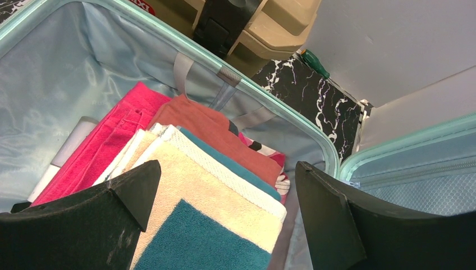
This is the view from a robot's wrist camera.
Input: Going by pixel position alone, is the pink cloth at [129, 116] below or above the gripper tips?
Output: above
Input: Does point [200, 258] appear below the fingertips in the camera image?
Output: yes
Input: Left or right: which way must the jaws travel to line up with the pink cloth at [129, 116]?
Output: left
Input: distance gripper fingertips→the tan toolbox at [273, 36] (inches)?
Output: 7.6 in
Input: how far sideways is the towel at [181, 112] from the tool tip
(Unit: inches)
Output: left by 2.3 in
